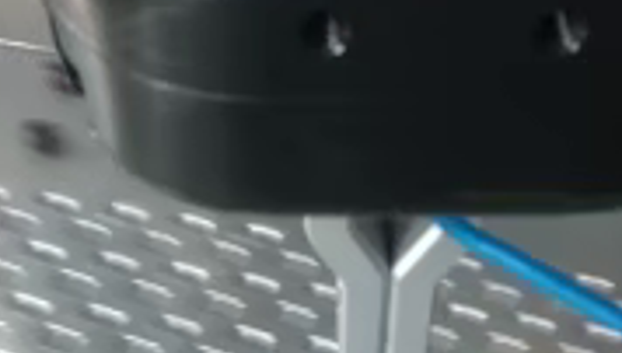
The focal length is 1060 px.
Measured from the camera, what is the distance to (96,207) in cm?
31.2

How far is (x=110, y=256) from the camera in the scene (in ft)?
0.980

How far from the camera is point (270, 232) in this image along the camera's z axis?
0.315 m

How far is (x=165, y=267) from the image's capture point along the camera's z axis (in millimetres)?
299

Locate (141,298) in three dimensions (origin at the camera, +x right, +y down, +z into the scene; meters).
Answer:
(-0.046, 0.033, 0.289)

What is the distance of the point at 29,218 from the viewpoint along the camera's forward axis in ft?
1.000

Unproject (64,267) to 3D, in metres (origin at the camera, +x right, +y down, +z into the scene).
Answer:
(-0.068, 0.025, 0.293)

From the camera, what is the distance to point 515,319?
11.95 inches

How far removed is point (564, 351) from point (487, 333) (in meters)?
0.023

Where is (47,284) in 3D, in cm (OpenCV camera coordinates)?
(-7.2, 2.9, 28.7)

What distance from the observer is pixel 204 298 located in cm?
29.2

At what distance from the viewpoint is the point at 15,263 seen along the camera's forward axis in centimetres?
29.1

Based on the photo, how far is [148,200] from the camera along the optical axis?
317 millimetres
